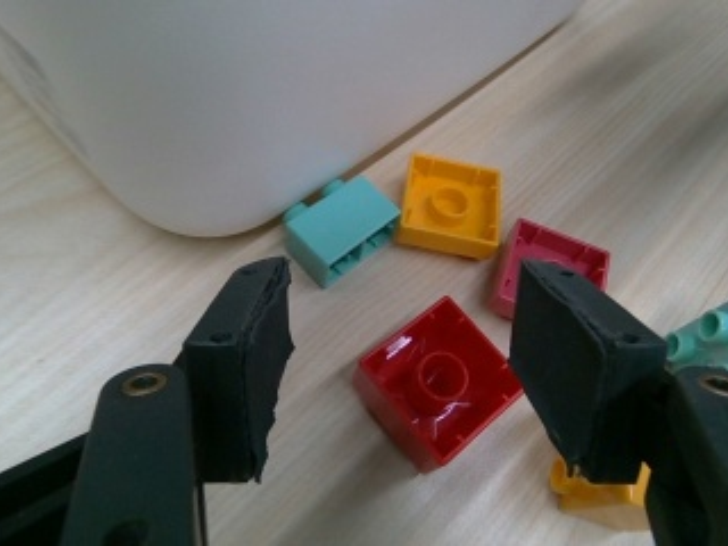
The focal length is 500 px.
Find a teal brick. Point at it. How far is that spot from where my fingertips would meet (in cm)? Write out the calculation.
Where the fingertips would meet: at (403, 305), depth ≈ 11.4 cm
Teal brick: at (340, 228), depth ≈ 15.0 cm
Ahead = object depth - fingertip depth = 15.0 - 11.4 = 3.6 cm
Right of the fingertips ≈ -1.6 cm
Down from the fingertips ≈ -2.1 cm
Distance = √(ahead² + right² + down²) = √(3.6² + (-1.6)² + (-2.1)²) = 4.5 cm
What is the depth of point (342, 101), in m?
0.132
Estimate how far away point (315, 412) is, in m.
0.137
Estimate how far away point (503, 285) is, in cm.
14.9
